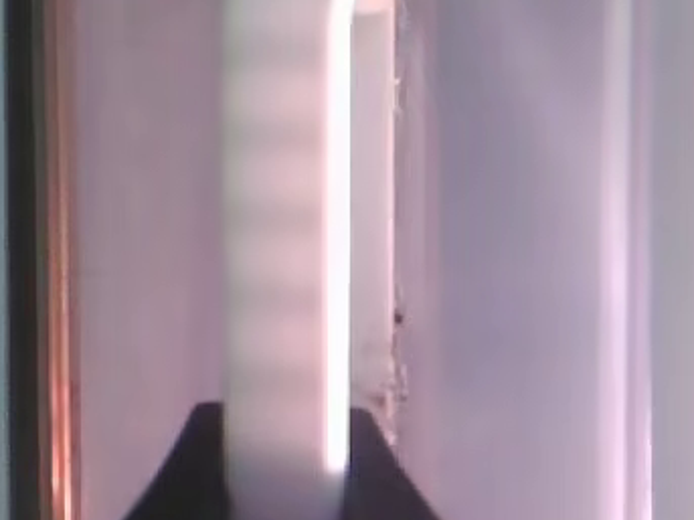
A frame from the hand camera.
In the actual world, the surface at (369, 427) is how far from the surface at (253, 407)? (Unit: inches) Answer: My estimate is 0.7in.
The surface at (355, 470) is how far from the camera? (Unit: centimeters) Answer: Looks like 9.9cm.
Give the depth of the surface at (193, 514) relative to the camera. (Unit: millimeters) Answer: Its depth is about 89mm.
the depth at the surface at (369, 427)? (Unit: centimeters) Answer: The depth is 11.0cm.
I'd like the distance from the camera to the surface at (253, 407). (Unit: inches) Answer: That's 3.9in.
